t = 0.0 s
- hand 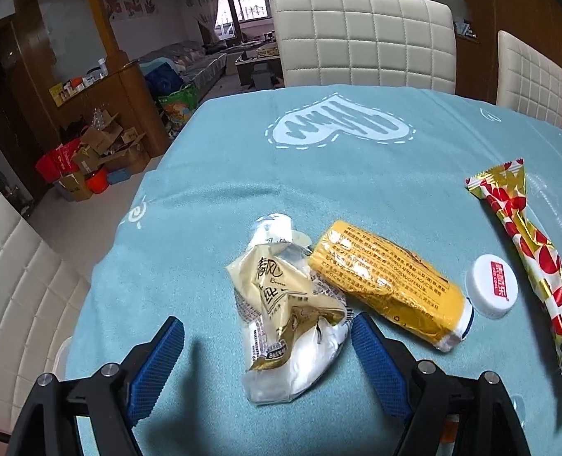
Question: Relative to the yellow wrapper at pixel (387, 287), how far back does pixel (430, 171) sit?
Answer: 0.090 metres.

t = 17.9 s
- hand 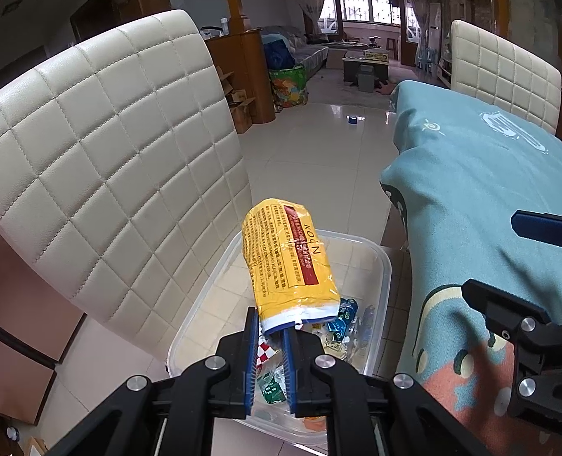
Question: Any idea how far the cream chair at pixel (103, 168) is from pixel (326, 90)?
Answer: 3.042 metres.

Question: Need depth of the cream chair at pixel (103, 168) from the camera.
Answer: 0.237 metres.

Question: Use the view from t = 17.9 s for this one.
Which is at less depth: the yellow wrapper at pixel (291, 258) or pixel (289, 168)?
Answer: The yellow wrapper at pixel (291, 258).

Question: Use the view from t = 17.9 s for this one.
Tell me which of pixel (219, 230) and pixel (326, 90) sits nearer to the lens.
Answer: Pixel (219, 230).

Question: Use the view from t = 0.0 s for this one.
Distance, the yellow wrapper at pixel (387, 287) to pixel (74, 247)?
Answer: 1.987 metres.

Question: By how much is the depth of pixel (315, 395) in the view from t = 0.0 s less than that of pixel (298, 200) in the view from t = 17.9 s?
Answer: 1.251 metres.

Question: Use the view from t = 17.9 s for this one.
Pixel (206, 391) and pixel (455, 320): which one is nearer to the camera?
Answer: Pixel (206, 391).

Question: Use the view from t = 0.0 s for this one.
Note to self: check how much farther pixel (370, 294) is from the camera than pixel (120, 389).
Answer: 0.048 metres.

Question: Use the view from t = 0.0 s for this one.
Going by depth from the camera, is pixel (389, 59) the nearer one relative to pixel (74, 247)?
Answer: Yes.

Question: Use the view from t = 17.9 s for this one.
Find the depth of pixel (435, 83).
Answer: 3.094 metres.

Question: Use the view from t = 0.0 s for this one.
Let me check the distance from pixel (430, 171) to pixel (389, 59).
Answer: 0.382 metres.

